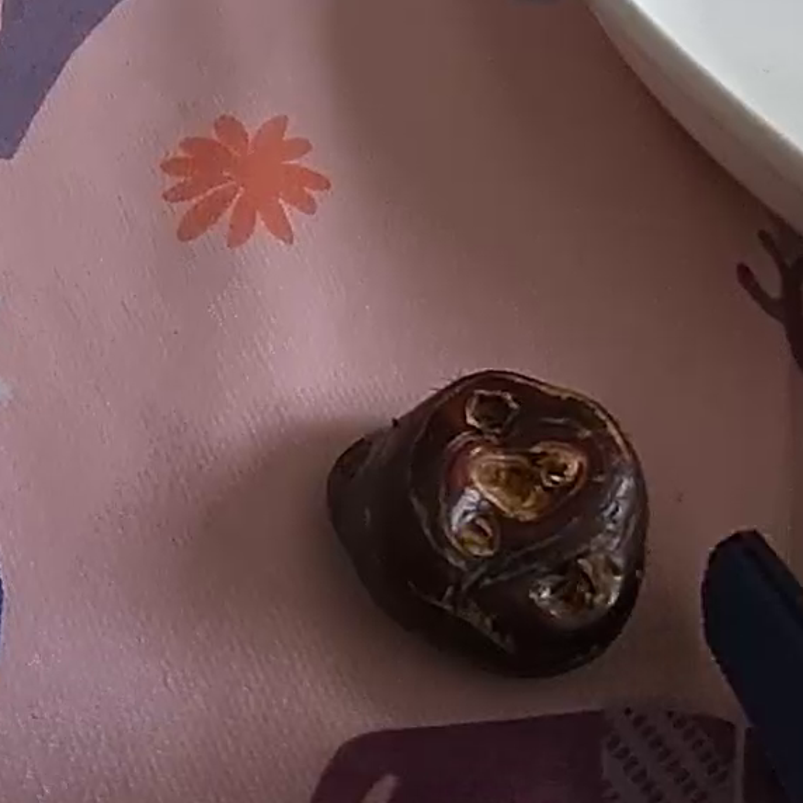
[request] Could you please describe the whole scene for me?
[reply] A dark brown, glossy, lumpy object with several rough hollows sits on a pinkish surface decorated with an orange flower and purple shapes. Part of a smooth white object with a curved edge shows at the top right, and a dark, narrow object reaches in from the lower right.
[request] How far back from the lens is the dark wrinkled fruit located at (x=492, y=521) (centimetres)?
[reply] 10.4
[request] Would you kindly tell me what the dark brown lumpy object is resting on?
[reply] It is resting on a pinkish surface with printed patterns.
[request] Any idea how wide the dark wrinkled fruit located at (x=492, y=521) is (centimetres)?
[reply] 4.0
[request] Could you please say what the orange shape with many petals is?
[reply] It is a flower design printed on the surface.
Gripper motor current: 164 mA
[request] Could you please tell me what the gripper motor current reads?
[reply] It reads 164 mA.
